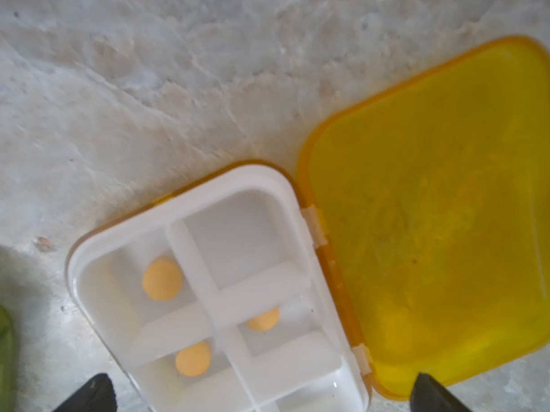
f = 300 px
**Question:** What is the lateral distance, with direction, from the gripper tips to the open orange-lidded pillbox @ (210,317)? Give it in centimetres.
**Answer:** left: 1.7cm

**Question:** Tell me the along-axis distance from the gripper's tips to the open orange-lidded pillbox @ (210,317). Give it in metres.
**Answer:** about 0.019m

